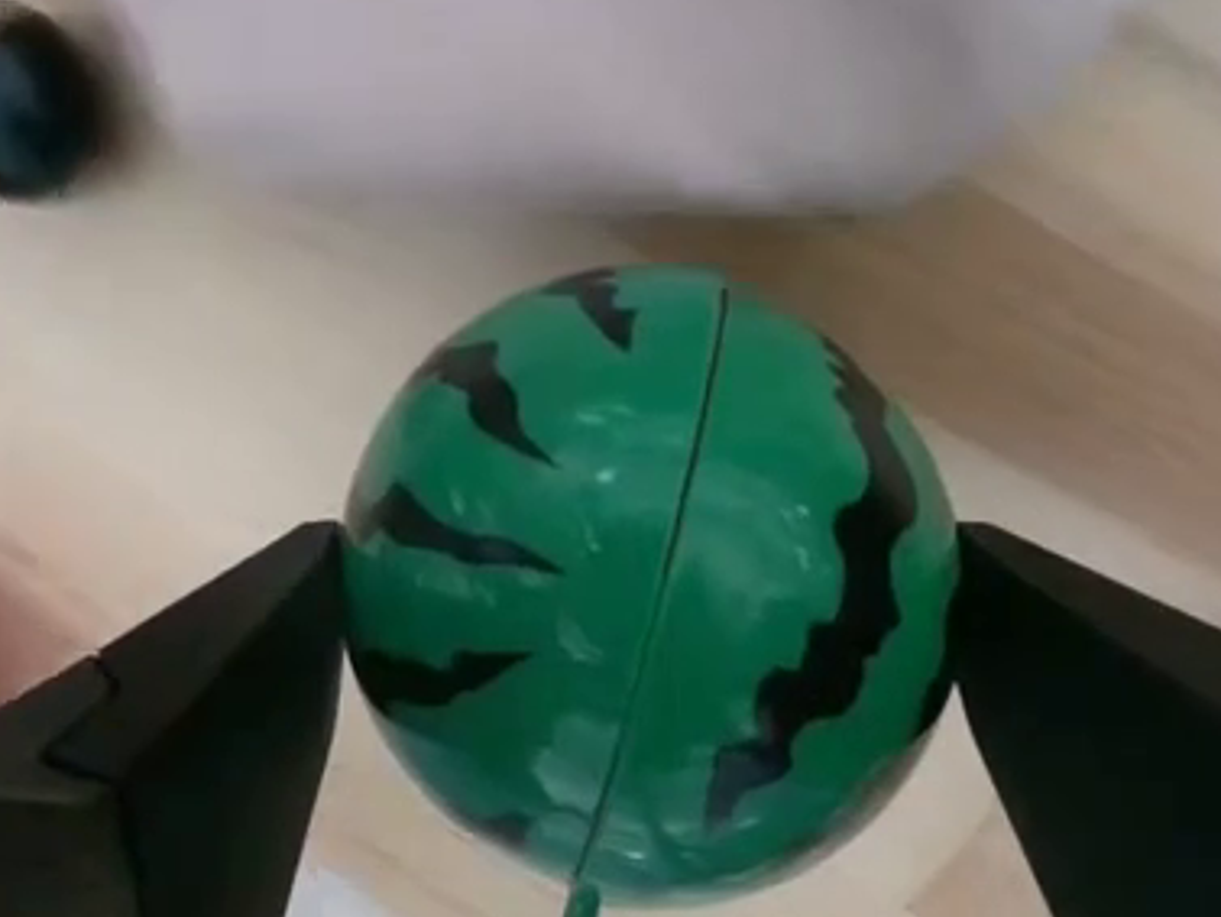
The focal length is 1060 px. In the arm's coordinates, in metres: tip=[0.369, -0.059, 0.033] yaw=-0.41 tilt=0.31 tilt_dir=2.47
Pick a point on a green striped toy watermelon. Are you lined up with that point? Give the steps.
Green striped toy watermelon: pixel (652, 575)
Spot straight below the gripper: (668, 567)
Error right in the picture ≈ 0.004 m
Error up in the picture ≈ 0.009 m
Picture right, in the arm's axes = (cos(yaw), sin(yaw)) = (cos(-0.41), sin(-0.41)) = (0.917, -0.399)
Picture up, in the arm's axes = (-sin(yaw), cos(yaw)) = (0.399, 0.917)
Move = error right · picture right + error up · picture up = 0.004 · (0.917, -0.399) + 0.009 · (0.399, 0.917) = (0.007, 0.007) m
Target = tip + move = (0.369, -0.059) + (0.007, 0.007) = (0.376, -0.052) m
Distance to move = √(0.007² + 0.007²) = 0.010 m
Lined up (within 0.02 m)? 0.010 < 0.02, so yes
